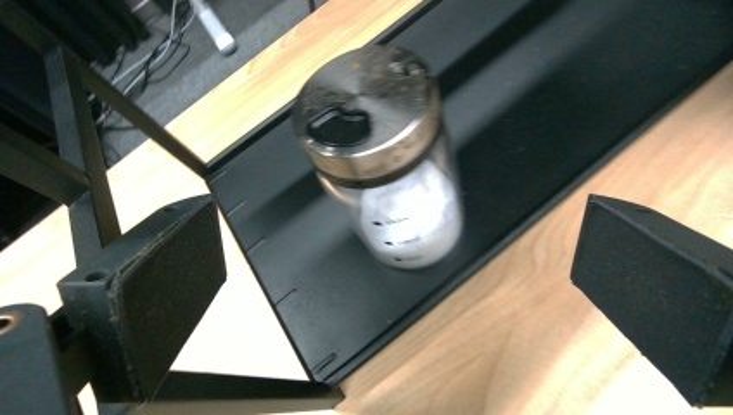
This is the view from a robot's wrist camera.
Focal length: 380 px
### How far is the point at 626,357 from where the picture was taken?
19 centimeters.

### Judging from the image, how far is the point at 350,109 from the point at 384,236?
8 centimeters.

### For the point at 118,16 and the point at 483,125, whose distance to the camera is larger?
The point at 118,16.

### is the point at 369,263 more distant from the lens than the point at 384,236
Yes.

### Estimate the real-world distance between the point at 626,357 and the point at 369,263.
15 centimeters.

